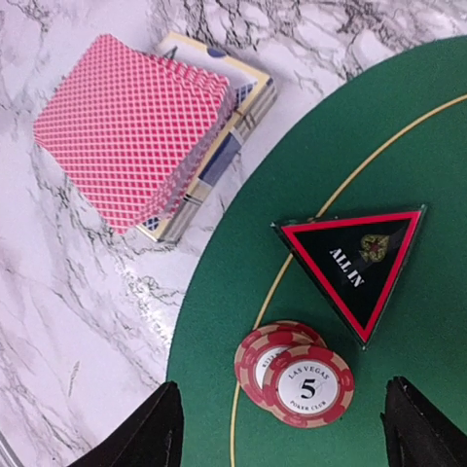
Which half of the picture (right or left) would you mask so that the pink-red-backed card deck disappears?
left
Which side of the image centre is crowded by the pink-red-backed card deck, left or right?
left
